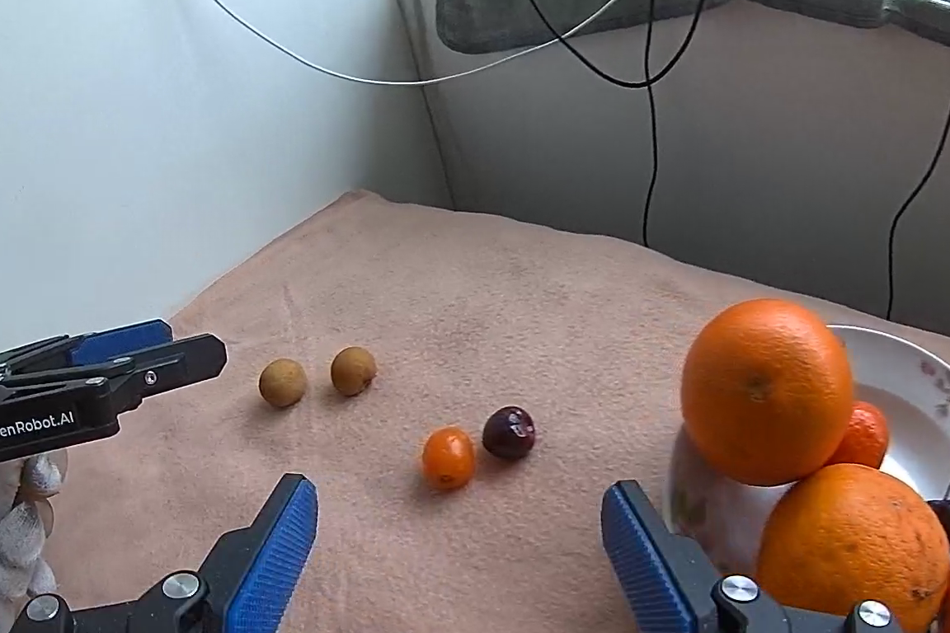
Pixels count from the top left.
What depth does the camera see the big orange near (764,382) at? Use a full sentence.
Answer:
The photo places the big orange near (764,382) at a depth of 12.5 cm.
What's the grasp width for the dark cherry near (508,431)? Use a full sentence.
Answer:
A gripper closing on the dark cherry near (508,431) needs an opening of about 2.4 cm.
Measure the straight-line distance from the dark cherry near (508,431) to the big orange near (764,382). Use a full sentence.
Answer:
distance from the dark cherry near (508,431) to the big orange near (764,382) is roughly 12.0 cm
